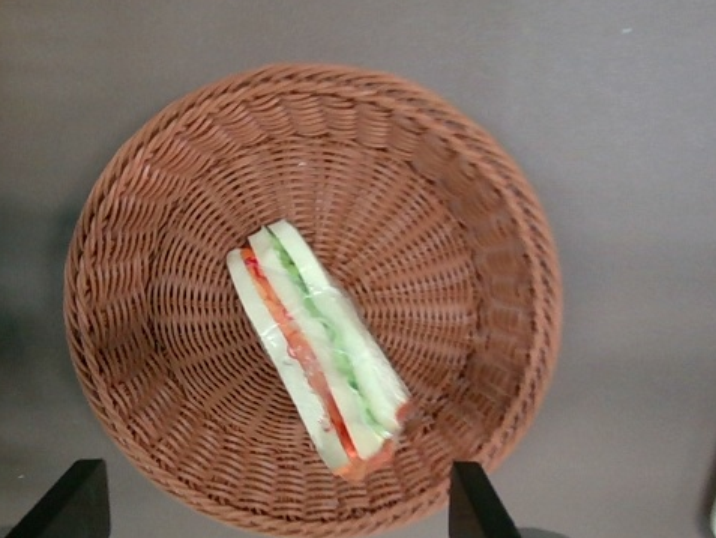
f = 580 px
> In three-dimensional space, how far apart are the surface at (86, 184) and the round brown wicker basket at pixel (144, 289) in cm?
7.8
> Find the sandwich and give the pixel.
(318, 346)
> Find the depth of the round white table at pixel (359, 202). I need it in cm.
No round white table in this image.
